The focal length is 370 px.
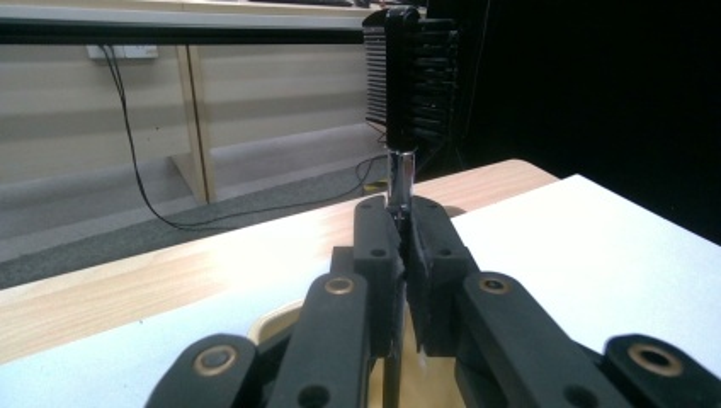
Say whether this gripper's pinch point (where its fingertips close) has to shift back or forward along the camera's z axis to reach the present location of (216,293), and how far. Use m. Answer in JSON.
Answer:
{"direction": "forward", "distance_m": 0.201}

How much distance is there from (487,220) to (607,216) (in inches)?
6.91

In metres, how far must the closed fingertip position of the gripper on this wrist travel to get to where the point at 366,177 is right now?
1.787

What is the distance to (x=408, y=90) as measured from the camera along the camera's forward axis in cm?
9.1

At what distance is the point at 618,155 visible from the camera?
1102mm

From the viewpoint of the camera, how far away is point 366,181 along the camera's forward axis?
1864 millimetres

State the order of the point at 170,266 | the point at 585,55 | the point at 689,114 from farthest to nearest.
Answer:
1. the point at 585,55
2. the point at 689,114
3. the point at 170,266

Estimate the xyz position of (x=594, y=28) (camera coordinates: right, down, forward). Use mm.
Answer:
(666, -504, 1046)

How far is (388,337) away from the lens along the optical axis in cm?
8.2

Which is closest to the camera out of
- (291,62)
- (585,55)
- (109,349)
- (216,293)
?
(109,349)

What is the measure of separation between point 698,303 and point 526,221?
0.568 ft

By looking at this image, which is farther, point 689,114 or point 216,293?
point 689,114

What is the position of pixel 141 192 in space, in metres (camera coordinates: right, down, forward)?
(-0.868, -0.044, 1.451)

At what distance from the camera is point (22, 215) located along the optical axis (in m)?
1.287

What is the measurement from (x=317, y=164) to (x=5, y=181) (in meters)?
1.153

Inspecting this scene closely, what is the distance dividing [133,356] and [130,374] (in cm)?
1.4

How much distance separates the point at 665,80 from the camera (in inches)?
37.70

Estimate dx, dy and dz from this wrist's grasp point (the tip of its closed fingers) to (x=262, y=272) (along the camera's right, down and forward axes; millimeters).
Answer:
(-100, 56, 224)

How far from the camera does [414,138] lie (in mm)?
94

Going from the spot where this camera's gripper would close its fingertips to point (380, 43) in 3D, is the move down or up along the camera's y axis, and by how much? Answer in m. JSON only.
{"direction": "up", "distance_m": 0.047}

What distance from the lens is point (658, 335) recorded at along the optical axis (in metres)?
0.318

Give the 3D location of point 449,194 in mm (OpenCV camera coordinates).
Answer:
(122, -13, 511)

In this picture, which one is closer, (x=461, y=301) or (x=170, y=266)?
(x=461, y=301)

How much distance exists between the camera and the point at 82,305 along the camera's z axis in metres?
0.297

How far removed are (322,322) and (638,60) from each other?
4.147ft

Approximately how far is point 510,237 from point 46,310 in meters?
0.438

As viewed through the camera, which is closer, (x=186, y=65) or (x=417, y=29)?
(x=417, y=29)
